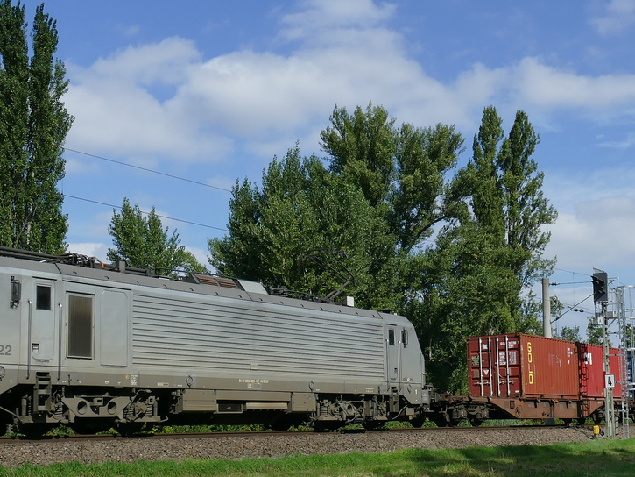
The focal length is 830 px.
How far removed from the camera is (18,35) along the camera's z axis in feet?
111

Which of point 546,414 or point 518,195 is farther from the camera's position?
point 518,195

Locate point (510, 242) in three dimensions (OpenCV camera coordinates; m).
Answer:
(12.70, 0.31, 54.10)

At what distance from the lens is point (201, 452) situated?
17.7m

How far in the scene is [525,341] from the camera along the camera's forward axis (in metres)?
33.3

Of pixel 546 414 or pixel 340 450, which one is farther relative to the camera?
pixel 546 414

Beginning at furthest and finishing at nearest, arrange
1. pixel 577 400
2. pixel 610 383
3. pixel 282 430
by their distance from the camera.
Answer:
pixel 577 400 → pixel 610 383 → pixel 282 430

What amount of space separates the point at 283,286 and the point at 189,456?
25009mm

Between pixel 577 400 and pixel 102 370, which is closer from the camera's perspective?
pixel 102 370

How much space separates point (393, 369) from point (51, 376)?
43.2 ft

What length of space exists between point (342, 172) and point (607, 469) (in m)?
35.5

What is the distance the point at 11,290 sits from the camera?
1763 cm

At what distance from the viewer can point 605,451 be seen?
23057mm

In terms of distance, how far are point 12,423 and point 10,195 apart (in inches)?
564

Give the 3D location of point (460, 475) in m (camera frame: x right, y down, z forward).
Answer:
(2.76, 4.59, 15.62)

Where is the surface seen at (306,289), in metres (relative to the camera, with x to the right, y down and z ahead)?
(-0.55, 2.64, 41.79)

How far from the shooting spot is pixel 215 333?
71.3 ft

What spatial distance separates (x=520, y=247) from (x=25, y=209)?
1275 inches

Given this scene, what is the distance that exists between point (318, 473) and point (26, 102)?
22856 millimetres

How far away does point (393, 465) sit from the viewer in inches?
697

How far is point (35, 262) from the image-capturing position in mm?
18695

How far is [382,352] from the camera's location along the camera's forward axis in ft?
90.8

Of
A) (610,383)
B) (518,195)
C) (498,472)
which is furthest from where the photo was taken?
(518,195)
